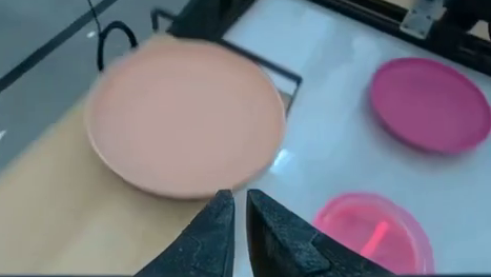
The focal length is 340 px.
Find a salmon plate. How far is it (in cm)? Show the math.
Position in the image: (186, 118)
Opposite edges: (100, 77), (270, 162)
Apparent size = √((270 − 100)² + (162 − 77)²) = 190 px
Physical size ≈ 22.1 cm
Distance = focal length × physical size / apparent size = 340 × 22.1 / 190 = 39.5 cm
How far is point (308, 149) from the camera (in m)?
0.544
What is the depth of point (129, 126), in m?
0.370
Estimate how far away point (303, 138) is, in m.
0.553
